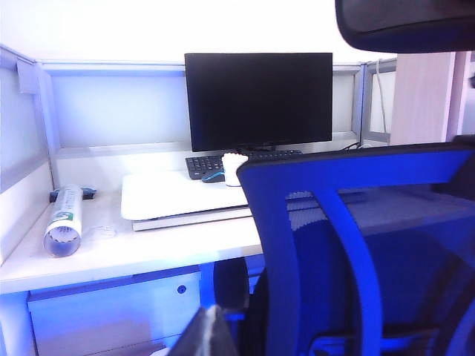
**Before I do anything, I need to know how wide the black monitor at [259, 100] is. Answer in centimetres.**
30.9 centimetres

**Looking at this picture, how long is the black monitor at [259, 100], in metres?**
0.521 metres

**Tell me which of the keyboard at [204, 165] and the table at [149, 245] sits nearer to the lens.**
the table

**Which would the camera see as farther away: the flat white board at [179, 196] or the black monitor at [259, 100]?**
the black monitor

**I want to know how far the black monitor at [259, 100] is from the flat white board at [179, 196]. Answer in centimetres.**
44.1 centimetres

